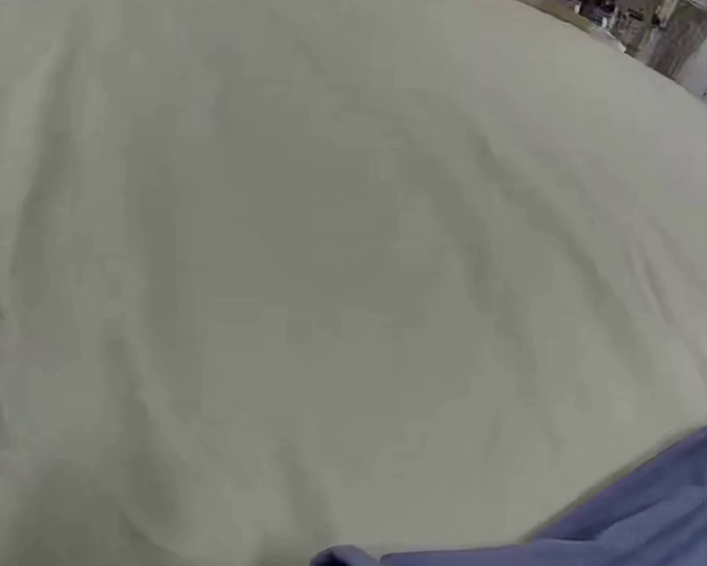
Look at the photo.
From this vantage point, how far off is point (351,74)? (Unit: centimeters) 31.5
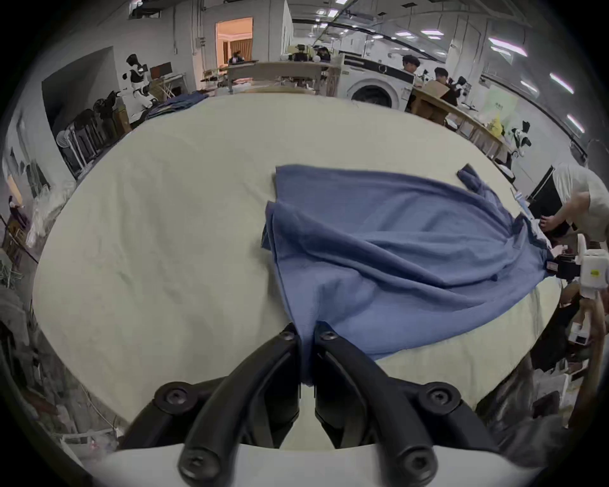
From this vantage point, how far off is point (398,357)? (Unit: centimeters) 14.1
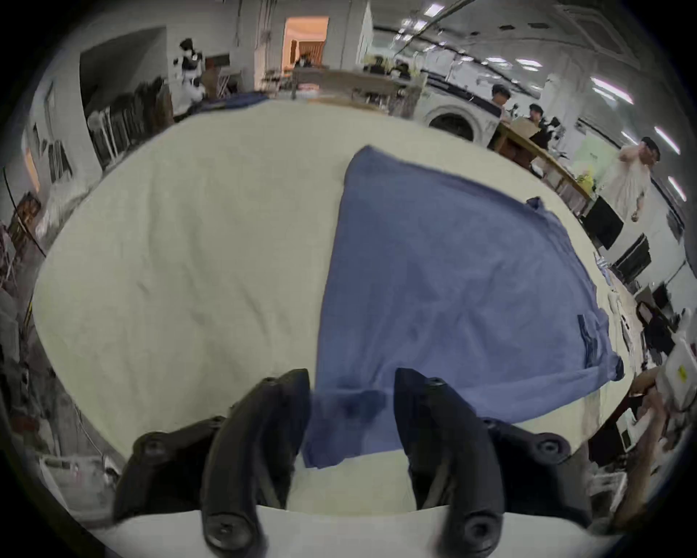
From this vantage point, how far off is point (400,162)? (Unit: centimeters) 33.0
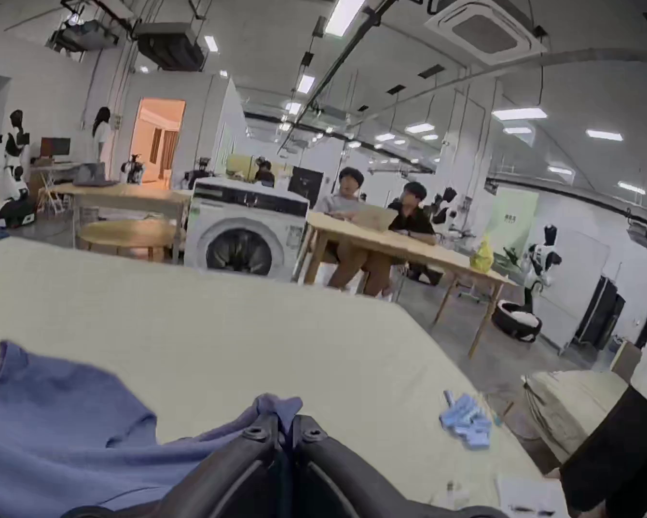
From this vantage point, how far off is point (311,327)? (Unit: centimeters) 70.5
